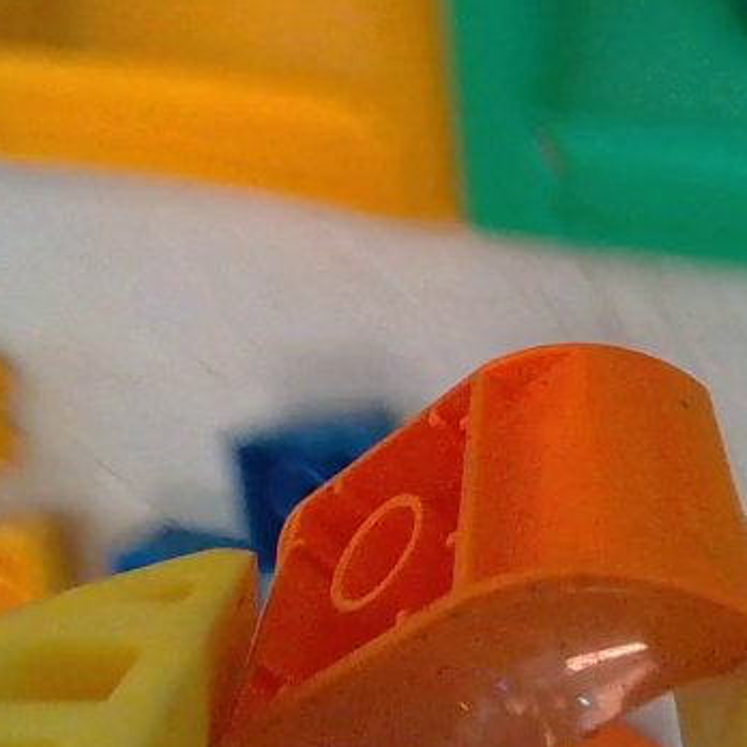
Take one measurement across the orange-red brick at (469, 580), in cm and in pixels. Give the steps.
Physical span ≈ 4.3 cm
Opposite edges: (248, 682), (728, 462)
Apparent span = √((728 - 248)² + (682 - 462)²) = 528 px
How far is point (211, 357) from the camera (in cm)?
20.6
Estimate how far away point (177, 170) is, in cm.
16.6
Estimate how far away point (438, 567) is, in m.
0.070
